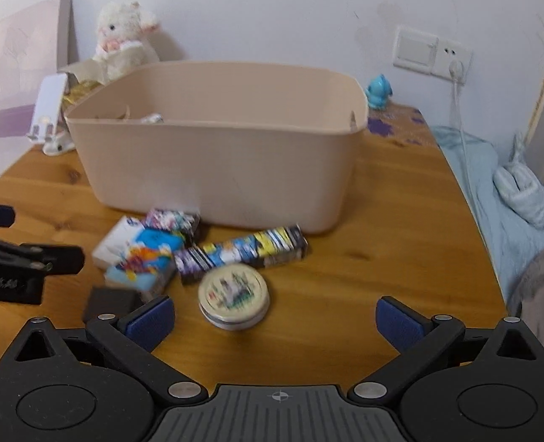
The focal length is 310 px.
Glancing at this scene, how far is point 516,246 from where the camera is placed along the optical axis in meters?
0.418

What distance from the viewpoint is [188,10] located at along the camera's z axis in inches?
21.74

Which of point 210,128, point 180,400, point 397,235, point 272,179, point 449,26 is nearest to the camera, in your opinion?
point 180,400

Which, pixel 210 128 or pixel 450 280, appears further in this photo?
pixel 450 280

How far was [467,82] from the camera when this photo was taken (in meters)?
0.545

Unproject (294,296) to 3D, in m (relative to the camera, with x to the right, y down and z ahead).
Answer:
(0.019, 0.063, 0.254)

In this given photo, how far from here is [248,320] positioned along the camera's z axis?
0.221 meters

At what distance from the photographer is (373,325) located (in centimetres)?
23.3

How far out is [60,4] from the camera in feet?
1.620

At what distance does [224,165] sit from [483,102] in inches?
25.57

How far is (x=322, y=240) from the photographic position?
30.3 cm

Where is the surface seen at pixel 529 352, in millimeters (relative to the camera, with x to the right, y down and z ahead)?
(71, 36, 59)

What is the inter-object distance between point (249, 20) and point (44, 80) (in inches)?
16.44

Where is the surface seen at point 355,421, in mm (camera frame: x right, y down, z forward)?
(15, 36, 47)

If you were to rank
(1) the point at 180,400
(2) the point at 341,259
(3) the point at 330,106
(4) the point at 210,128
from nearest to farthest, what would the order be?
(1) the point at 180,400 < (4) the point at 210,128 < (2) the point at 341,259 < (3) the point at 330,106

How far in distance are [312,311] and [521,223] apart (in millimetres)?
467

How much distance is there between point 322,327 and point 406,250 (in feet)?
0.418

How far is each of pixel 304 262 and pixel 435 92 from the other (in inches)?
21.60

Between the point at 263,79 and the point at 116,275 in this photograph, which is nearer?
the point at 116,275

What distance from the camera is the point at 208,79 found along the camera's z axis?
0.390 meters

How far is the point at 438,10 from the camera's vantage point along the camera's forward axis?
0.461m

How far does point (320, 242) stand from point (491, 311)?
185mm

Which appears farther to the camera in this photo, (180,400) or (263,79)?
(263,79)
